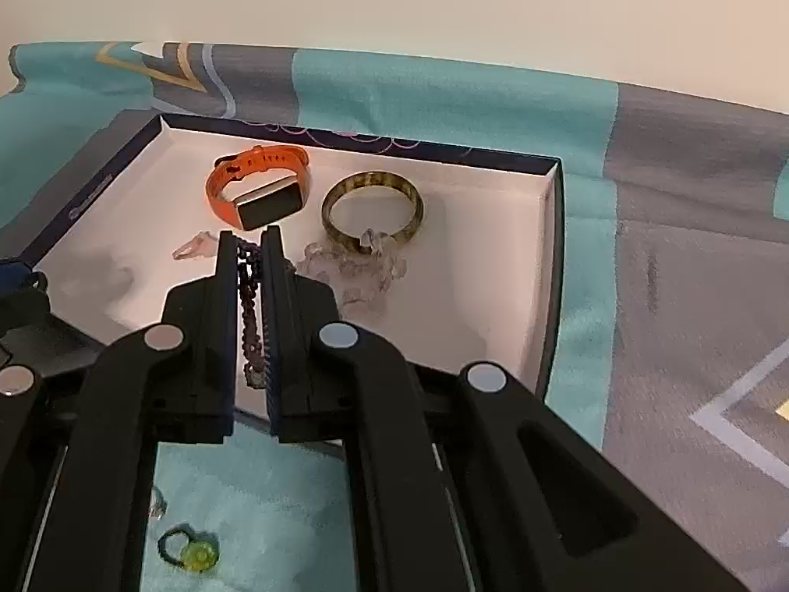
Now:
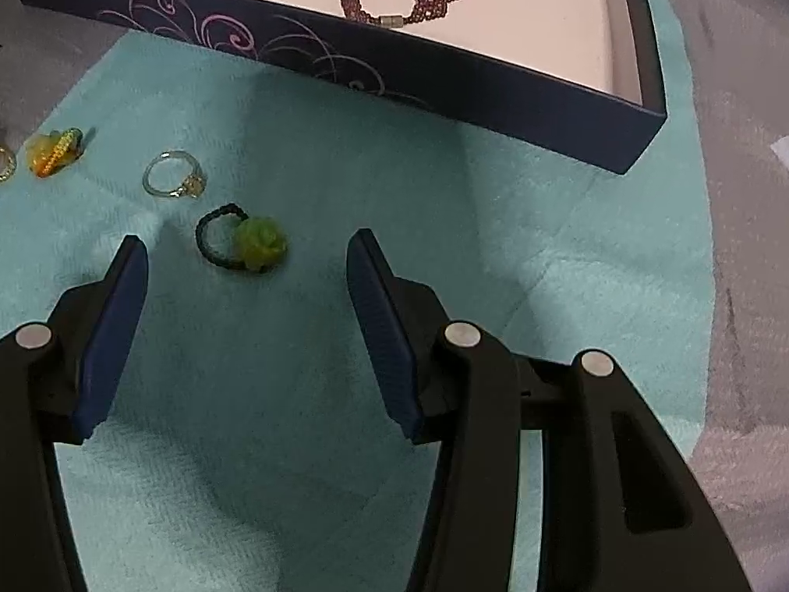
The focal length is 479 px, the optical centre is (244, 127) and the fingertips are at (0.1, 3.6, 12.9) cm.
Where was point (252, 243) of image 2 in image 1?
[191, 557]
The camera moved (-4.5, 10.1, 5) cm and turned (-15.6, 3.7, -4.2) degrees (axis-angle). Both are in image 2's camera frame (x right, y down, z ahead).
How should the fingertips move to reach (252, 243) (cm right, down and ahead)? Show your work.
In image 1: (191, 557)
Lens distortion: too large to triangulate
Estimated depth ≈ 12.8 cm
Right of the camera = (x − centre x) × depth / focal length = (252 − 244) × 12.8 / 479 = 0.2 cm
Down from the camera = (y − centre y) × depth / focal length = (243 − 127) × 12.8 / 479 = 3.1 cm
From the fingertips = (right, down, depth) − fingertips = (0.2, 3.1, 12.8) − (0.1, 3.6, 12.9) = (0.1, -0.5, -0.1) cm
If I closed now, would that point be between the fingertips? yes
